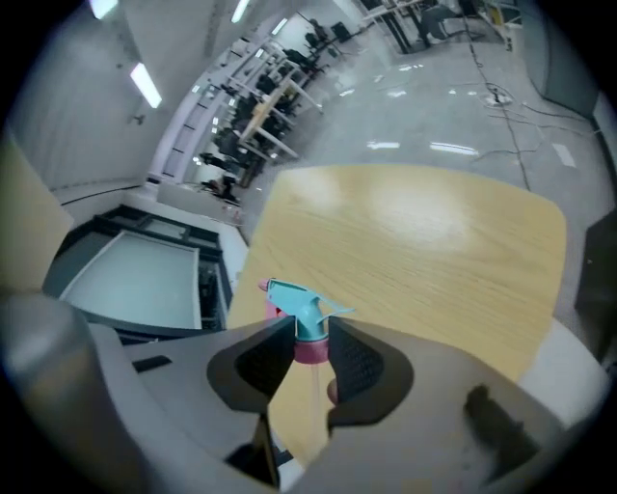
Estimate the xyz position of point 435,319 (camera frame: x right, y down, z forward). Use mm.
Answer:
(133, 77, 119)

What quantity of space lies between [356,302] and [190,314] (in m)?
1.53

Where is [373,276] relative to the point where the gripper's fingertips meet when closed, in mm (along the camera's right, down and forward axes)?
(89, -17, 74)

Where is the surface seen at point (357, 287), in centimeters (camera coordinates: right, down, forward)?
(6.4, 5.3, 19.3)

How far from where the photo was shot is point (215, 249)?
2.30 m

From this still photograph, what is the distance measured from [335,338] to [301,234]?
0.23 m

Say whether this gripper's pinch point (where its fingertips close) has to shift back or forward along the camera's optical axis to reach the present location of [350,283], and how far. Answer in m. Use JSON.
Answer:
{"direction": "forward", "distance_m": 0.094}

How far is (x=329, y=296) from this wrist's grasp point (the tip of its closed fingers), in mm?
120

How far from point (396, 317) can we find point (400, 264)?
0.06 meters

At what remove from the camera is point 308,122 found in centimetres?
202.6

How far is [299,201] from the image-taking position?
330mm

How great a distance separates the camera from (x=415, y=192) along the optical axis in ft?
0.52

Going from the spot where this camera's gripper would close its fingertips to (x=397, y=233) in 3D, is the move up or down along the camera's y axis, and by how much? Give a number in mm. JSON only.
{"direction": "up", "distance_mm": 72}

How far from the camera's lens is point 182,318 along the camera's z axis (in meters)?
0.94

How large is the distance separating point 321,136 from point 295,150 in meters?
0.55

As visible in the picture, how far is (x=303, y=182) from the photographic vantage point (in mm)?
337

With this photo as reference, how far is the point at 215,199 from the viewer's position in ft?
8.66

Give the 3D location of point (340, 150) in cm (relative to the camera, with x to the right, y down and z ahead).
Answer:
(31.5, -103.8, 135.7)

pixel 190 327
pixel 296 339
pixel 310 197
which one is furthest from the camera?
pixel 190 327

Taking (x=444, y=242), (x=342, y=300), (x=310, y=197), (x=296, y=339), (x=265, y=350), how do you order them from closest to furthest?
(x=265, y=350) < (x=296, y=339) < (x=444, y=242) < (x=342, y=300) < (x=310, y=197)

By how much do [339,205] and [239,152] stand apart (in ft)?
11.32

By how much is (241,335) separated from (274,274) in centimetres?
26.7

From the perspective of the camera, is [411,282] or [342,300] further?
[342,300]

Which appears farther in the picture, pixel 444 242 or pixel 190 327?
pixel 190 327

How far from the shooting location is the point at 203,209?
2.57 m

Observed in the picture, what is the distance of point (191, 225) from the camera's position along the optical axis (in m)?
2.60

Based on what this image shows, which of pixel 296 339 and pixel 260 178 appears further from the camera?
pixel 260 178
